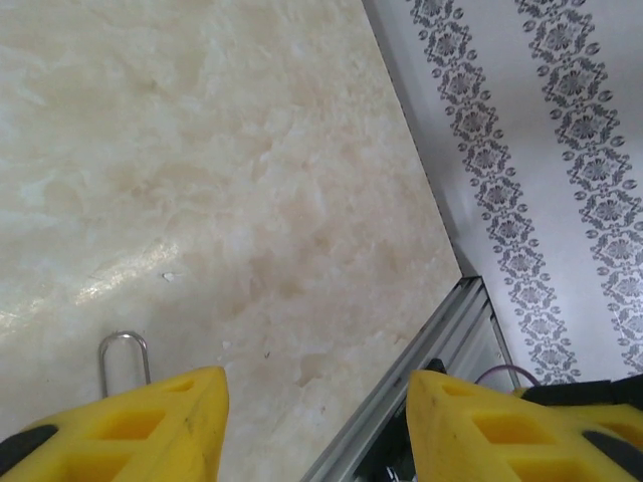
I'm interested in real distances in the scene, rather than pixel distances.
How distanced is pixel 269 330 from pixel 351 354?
0.369ft

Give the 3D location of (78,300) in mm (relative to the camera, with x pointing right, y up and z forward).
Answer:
(-153, -37, 254)

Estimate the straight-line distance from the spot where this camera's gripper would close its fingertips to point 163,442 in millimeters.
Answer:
41

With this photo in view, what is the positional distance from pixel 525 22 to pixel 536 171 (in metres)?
0.198

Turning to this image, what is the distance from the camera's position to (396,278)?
1.663 feet

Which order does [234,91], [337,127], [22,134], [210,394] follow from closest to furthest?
[210,394]
[22,134]
[234,91]
[337,127]

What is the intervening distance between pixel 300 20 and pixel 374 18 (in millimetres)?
190

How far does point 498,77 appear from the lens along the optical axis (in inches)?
21.71

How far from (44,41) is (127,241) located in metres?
0.145

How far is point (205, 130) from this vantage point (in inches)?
13.53

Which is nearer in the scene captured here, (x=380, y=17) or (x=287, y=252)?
(x=287, y=252)

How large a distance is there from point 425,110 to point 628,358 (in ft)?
1.613

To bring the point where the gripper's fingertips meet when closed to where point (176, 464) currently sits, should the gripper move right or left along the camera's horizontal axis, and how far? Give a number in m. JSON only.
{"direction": "left", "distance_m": 0.023}

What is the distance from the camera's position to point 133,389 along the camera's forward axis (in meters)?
0.267

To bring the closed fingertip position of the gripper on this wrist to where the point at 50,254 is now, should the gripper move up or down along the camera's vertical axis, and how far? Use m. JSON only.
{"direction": "up", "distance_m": 0.028}

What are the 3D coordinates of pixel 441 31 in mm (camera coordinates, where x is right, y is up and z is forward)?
(185, 310, 571)

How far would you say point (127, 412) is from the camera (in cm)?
7.2

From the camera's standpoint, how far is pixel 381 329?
1.537 ft

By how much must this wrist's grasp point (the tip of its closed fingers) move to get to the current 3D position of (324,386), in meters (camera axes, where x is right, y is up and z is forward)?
(0.008, -0.106, 0.296)

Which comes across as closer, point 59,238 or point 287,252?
point 59,238

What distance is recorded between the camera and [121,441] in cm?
6.0

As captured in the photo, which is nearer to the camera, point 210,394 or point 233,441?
point 210,394

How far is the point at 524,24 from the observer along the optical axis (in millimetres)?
509

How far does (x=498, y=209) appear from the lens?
622 mm

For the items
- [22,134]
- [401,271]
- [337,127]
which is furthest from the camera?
[401,271]

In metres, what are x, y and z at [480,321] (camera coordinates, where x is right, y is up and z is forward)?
(0.276, -0.129, 0.655)

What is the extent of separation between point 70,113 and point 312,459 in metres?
0.347
